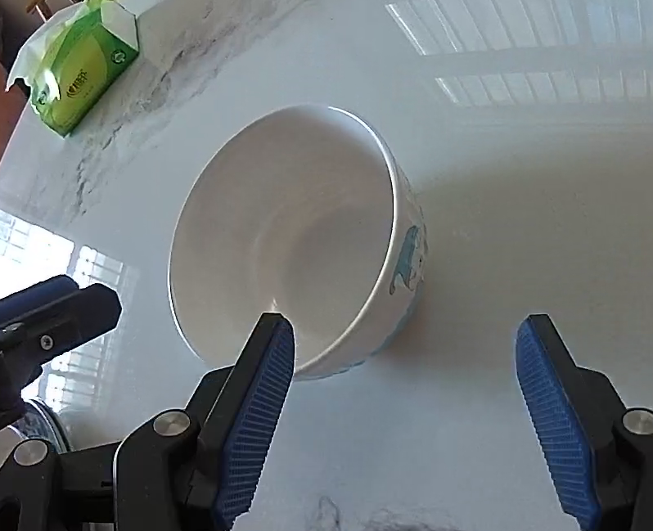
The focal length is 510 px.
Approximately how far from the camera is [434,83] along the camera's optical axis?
0.780 ft

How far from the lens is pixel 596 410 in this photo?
7.6 cm

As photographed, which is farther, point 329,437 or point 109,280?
point 109,280

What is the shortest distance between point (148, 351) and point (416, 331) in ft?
0.580

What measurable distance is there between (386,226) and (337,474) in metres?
0.113

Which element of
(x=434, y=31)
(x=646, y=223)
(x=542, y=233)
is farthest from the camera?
(x=434, y=31)

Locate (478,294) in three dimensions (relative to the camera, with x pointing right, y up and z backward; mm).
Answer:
(60, -12, -196)

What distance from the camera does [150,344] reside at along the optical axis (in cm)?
29.9

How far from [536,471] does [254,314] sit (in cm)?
13.9

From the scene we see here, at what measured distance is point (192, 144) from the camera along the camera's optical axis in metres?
0.337

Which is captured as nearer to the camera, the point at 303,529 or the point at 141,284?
the point at 303,529

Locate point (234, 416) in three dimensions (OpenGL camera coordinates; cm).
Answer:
(-1.7, -2.7, -8.6)

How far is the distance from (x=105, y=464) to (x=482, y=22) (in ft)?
0.832

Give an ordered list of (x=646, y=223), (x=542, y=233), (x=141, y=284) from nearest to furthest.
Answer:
1. (x=646, y=223)
2. (x=542, y=233)
3. (x=141, y=284)

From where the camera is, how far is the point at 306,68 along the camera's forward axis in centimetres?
29.5

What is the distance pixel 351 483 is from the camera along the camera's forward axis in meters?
0.203

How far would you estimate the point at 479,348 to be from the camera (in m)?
0.190

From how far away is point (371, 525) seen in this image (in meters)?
0.192

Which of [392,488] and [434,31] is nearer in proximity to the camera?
[392,488]

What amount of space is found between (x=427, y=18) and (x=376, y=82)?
0.160ft

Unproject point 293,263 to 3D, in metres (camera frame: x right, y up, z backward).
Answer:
(-0.016, 0.001, -0.244)

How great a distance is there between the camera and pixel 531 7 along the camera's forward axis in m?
0.218

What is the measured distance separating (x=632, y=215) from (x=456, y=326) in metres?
0.083
